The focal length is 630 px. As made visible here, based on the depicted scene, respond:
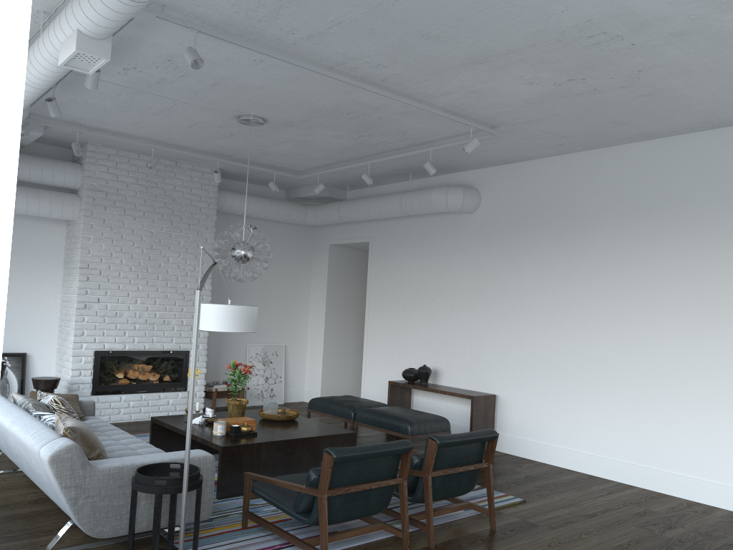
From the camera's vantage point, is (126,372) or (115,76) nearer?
(115,76)

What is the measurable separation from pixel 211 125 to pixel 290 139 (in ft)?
2.70

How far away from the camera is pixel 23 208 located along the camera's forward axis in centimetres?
695

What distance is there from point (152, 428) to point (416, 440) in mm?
3029

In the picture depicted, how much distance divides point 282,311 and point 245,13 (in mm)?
6206

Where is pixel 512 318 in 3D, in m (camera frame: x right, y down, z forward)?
(1.62, 0.48, 7.02)

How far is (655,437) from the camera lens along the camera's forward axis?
574cm

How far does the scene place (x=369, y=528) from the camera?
398cm

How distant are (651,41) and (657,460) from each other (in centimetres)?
369

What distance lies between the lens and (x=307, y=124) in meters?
6.11

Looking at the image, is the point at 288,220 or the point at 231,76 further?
the point at 288,220

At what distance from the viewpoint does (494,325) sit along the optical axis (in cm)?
720

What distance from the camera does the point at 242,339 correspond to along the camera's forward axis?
919 centimetres

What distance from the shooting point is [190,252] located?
8051 mm

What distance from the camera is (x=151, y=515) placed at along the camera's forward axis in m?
3.69

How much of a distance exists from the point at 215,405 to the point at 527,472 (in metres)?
4.16

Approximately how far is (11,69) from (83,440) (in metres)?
2.91

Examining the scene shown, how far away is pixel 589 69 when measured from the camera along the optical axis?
4392mm

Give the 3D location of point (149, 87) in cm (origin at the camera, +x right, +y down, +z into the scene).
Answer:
(-180, -156, 526)

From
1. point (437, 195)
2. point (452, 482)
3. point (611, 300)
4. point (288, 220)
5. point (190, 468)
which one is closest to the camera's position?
point (190, 468)

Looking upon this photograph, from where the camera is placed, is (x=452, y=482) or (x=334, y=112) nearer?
(x=452, y=482)

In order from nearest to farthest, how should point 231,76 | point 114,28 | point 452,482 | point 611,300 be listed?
1. point 114,28
2. point 452,482
3. point 231,76
4. point 611,300

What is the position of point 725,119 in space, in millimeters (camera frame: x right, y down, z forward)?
(2982, -1293, 5274)
